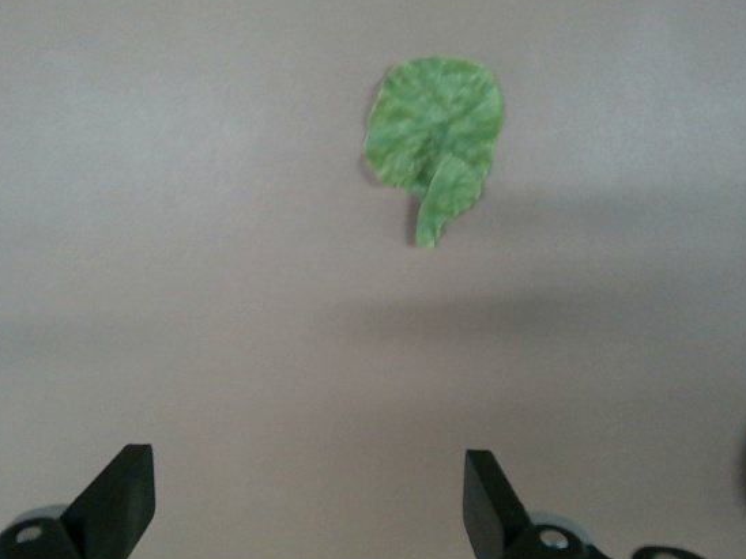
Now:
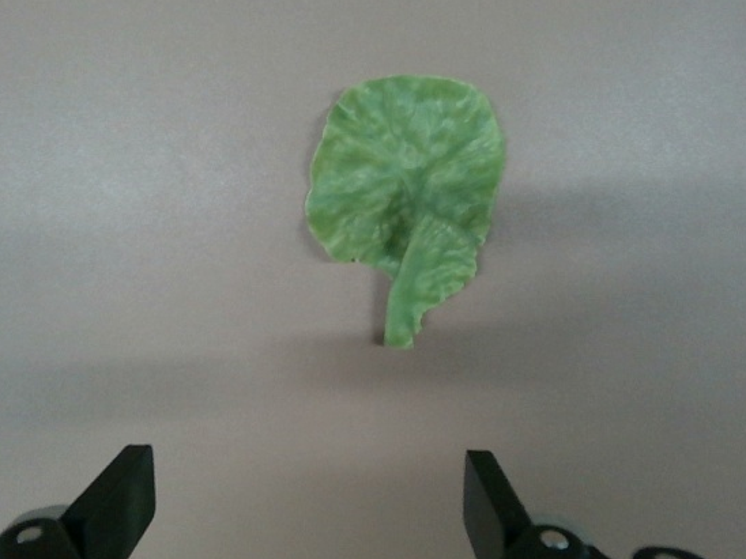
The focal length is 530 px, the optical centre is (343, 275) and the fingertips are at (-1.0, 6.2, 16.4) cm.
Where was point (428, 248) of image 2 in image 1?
[447, 177]
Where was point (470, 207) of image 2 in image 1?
[477, 151]
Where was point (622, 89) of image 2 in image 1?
[588, 69]
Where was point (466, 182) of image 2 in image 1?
[475, 132]
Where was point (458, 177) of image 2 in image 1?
[470, 128]
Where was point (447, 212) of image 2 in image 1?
[461, 153]
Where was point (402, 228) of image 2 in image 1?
[429, 164]
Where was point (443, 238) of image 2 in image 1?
[457, 171]
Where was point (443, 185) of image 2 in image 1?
[459, 134]
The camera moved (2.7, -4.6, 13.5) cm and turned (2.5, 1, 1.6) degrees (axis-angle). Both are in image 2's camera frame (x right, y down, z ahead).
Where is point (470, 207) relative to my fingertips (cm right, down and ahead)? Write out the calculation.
Match in image 1: (477, 151)
Lens distortion: small
Without the rotation = (477, 151) rotated by (-2.5, -1, -1.6) degrees = (463, 172)
Parallax in y = 172 - 207 = -35 px
Pixels from centre = 172 - 275 = -103 px
Depth = (focal length * move down - pixels from centre * move ahead) / parallax = (530 * (-4.6) - (-103) * 13.5) / (-35) = (-2438 - (-1390.5)) / (-35) = -1047.5 / (-35) = 29.9 cm
Right of the camera = (x - centre x) * depth / focal length = (470 - 343) * 29.9 / 530 = 7.2 cm
Down from the camera = (y - centre y) * depth / focal length = (207 - 275) * 29.9 / 530 = -3.8 cm
From the fingertips = (right, down, depth) - fingertips = (7.2, -3.8, 29.9) - (-1.0, 6.2, 16.4) = (8.2, -10.0, 13.5) cm
Would closing now pinch that exact spot? no
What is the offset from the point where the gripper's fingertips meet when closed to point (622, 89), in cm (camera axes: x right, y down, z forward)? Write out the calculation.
Match in image 1: (588, 69)
Lens distortion: small
Without the rotation = (588, 69) rotated by (-2.5, -1, -1.6) degrees = (568, 90)
Parallax in x = 568 - 622 = -54 px
Pixels from centre = 568 - 343 = 225 px
Depth = (focal length * move right - pixels from centre * move ahead) / parallax = (530 * 2.7 - 225 * 13.5) / (-54) = (1431 - 3037.5) / (-54) = -1606.5 / (-54) = 29.8 cm
Right of the camera ≈ 15.9 cm
Down from the camera ≈ -10.6 cm
From the fingertips = (right, down, depth) - fingertips = (15.9, -10.6, 29.8) - (-1.0, 6.2, 16.4) = (16.9, -16.8, 13.4) cm
Would closing now pinch that exact spot? no
